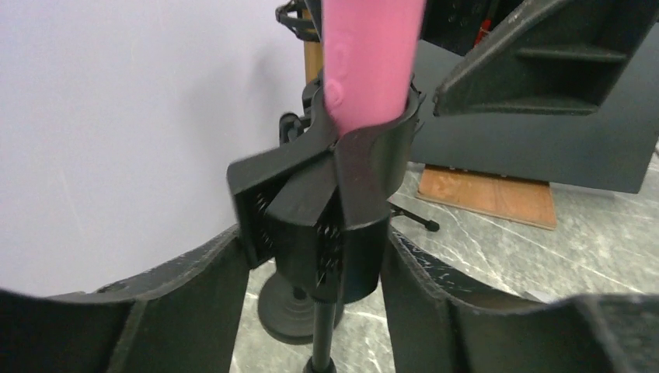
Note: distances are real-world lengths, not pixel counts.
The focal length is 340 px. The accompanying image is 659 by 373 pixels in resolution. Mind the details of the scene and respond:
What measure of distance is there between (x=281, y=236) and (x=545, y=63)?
0.127 metres

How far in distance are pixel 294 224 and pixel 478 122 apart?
575mm

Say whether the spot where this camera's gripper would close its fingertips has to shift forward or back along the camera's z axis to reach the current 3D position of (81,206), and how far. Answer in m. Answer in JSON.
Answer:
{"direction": "forward", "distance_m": 0.134}

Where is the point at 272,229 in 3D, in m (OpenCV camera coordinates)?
(-0.017, 0.012, 0.100)

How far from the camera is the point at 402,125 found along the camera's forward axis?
125 millimetres

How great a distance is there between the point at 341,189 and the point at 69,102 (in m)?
0.270

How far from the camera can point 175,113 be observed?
363 millimetres

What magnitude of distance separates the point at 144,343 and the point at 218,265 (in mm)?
39

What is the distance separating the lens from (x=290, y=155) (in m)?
0.109

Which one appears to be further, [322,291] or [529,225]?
[529,225]

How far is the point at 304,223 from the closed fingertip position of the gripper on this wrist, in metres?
0.059

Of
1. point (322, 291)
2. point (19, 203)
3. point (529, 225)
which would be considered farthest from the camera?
point (529, 225)

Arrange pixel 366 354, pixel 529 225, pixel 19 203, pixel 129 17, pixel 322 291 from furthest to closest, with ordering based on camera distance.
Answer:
pixel 529 225, pixel 366 354, pixel 129 17, pixel 19 203, pixel 322 291

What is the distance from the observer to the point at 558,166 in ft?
1.866

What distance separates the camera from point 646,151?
0.532 meters

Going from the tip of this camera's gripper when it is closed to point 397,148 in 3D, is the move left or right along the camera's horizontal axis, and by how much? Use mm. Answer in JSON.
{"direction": "right", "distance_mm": 32}

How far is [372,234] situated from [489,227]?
1.671 feet

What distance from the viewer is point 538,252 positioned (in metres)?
0.496

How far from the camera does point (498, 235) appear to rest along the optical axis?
0.522 meters

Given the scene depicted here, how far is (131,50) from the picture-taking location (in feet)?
0.985

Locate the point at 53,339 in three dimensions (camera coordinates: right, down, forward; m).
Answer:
(-0.037, 0.020, 0.045)

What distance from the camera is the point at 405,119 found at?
0.126 meters

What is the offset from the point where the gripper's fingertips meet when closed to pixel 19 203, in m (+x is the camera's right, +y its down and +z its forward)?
(-0.218, -0.006, 0.090)

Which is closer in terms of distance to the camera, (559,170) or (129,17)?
(129,17)

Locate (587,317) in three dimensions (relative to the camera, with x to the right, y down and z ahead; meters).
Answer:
(0.025, 0.013, 0.033)

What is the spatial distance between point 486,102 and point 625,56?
5.8 centimetres

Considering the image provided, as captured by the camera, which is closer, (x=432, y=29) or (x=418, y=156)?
(x=432, y=29)
